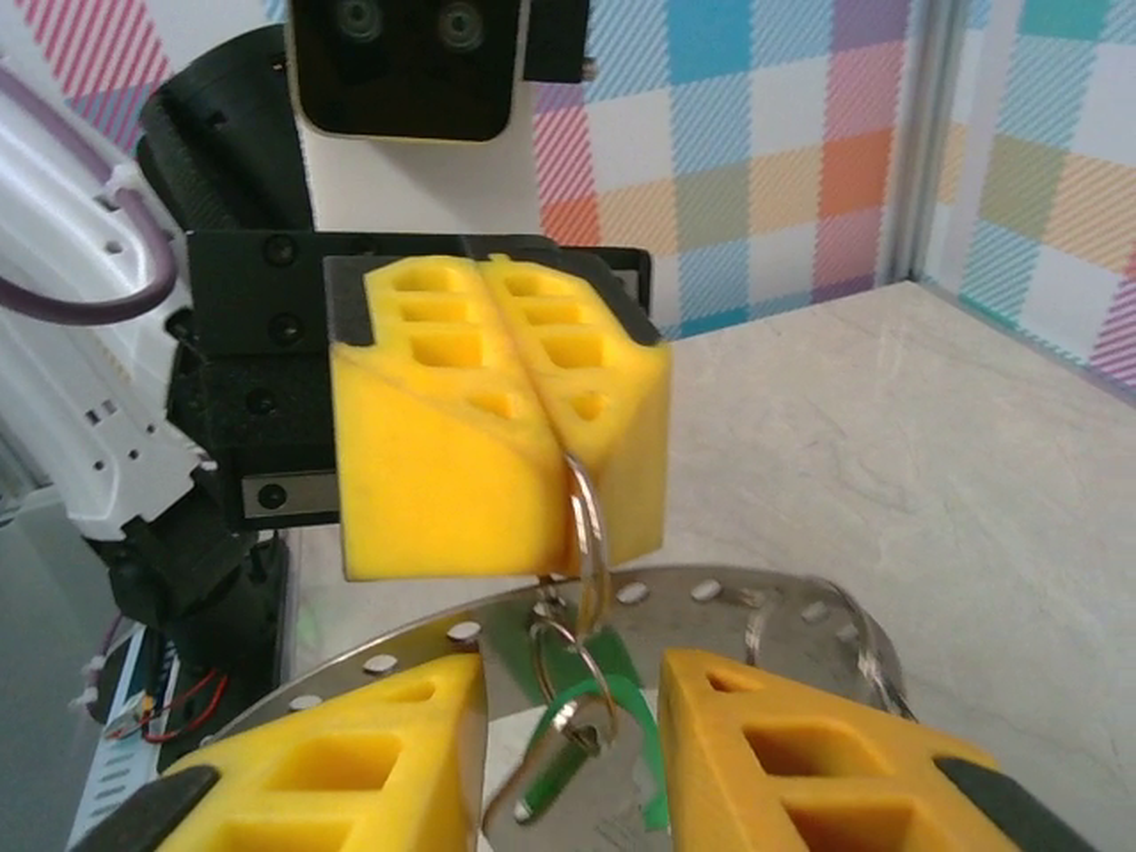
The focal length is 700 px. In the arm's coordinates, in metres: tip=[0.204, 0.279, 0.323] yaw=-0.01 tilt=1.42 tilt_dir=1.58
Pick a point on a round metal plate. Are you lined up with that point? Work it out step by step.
Round metal plate: pixel (693, 604)
Going straight down, the gripper lands at: (570, 691)
Error right in the image ≈ 0.018 m
Error up in the image ≈ 0.015 m
Image right, in the arm's axes = (cos(yaw), sin(yaw)) = (cos(-0.01), sin(-0.01)) = (1.000, -0.010)
Image up, in the arm's axes = (-sin(yaw), cos(yaw)) = (0.010, 1.000)
Move = error right · image right + error up · image up = 0.018 · (1.000, -0.010) + 0.015 · (0.010, 1.000) = (0.018, 0.015) m
New position = tip + move = (0.204, 0.279) + (0.018, 0.015) = (0.222, 0.294) m
Length of the move = √(0.018² + 0.015²) = 0.023 m
Lined up (within 0.02 m)? 0.023 ≥ 0.02, so no
